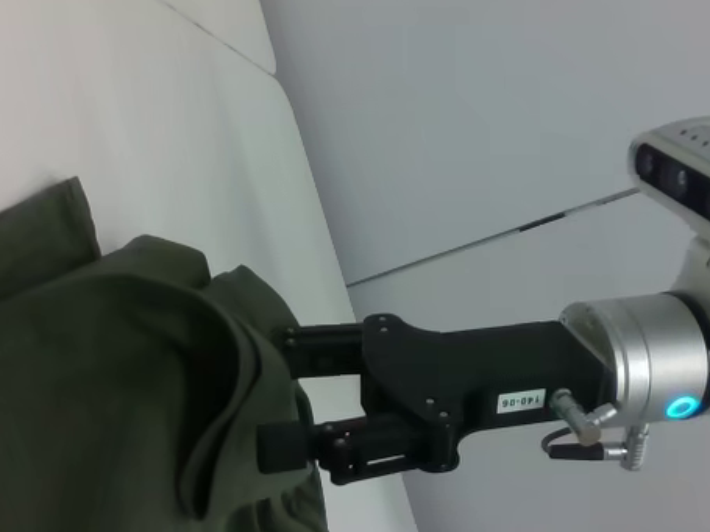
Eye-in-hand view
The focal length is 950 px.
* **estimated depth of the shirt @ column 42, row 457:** 32.8 centimeters
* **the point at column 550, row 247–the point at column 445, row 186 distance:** 10.6 centimeters
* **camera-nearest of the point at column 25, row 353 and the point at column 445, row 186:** The point at column 25, row 353
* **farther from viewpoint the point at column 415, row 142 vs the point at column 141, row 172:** The point at column 415, row 142
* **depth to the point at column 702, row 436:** 78.6 centimeters
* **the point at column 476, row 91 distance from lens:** 84.4 centimeters
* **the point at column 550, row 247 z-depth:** 82.4 centimeters
